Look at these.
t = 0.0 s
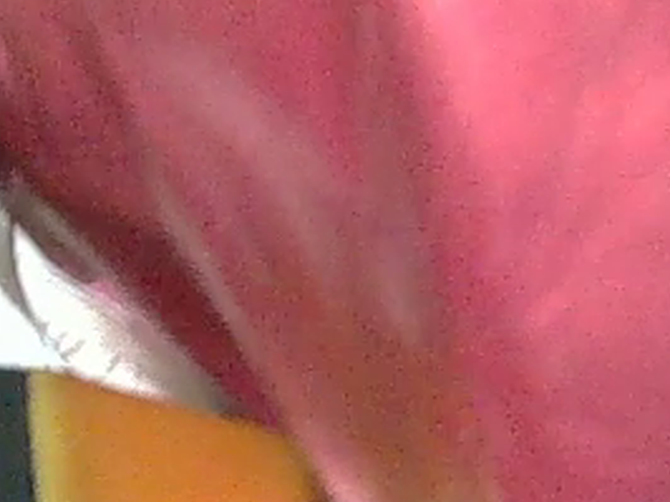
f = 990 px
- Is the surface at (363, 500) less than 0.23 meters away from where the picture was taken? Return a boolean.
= True
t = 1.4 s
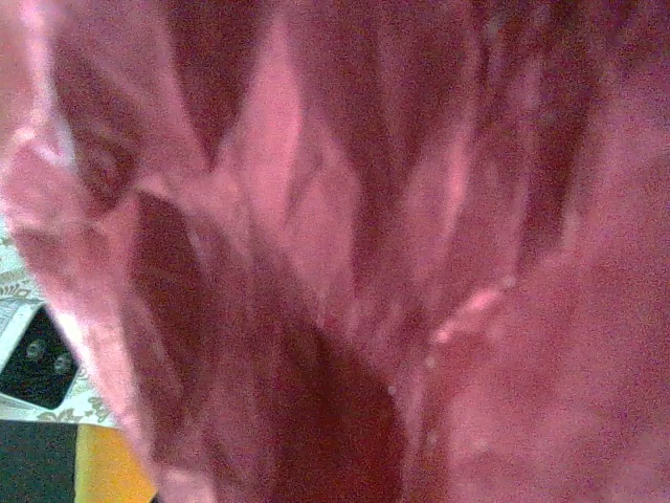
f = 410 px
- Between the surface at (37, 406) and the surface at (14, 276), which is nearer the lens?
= surface at (37, 406)
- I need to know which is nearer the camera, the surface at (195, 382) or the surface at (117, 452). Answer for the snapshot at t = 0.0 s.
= surface at (117, 452)
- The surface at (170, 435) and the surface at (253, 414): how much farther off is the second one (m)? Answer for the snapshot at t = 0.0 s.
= 0.03
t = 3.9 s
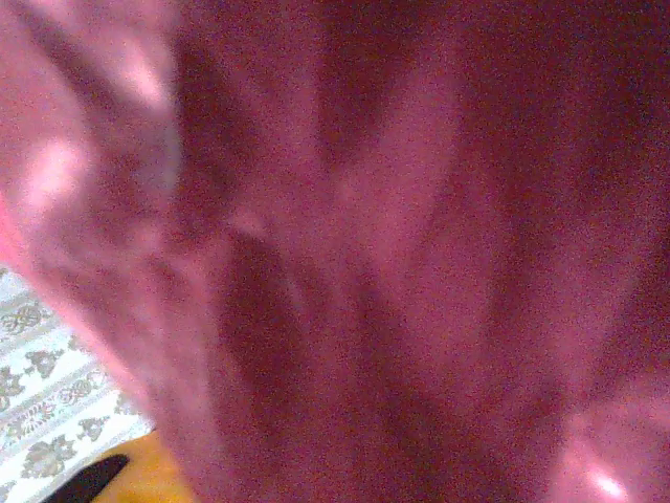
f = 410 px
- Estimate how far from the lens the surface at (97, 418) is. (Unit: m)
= 0.65
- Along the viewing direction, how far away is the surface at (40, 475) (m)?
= 0.60
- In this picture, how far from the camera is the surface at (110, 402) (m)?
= 0.66
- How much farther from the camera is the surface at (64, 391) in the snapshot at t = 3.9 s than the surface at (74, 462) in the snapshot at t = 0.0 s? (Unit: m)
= 0.48
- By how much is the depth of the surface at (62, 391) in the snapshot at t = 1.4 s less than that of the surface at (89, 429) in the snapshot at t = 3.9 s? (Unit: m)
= 0.44
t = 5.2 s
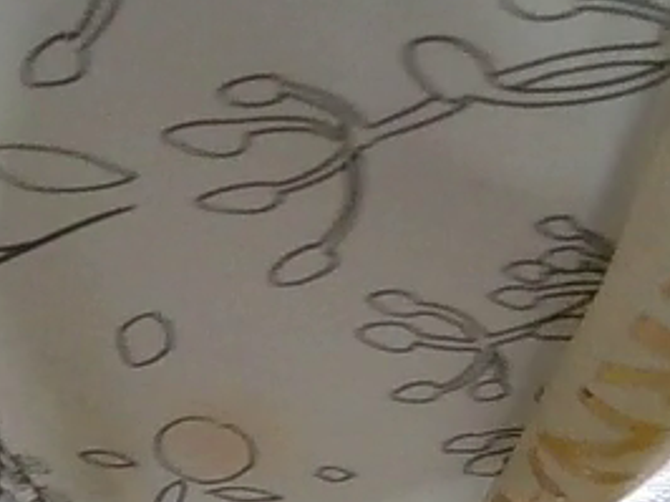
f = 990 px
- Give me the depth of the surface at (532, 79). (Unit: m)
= 0.06
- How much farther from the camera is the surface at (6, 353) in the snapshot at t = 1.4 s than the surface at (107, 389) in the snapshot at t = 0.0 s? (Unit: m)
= 0.05
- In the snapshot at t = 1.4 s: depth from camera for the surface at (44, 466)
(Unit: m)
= 0.12
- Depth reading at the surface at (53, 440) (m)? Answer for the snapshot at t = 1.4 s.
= 0.13
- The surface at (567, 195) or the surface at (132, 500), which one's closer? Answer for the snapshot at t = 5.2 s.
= surface at (567, 195)
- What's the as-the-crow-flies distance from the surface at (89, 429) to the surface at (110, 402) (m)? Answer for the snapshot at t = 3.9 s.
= 0.05
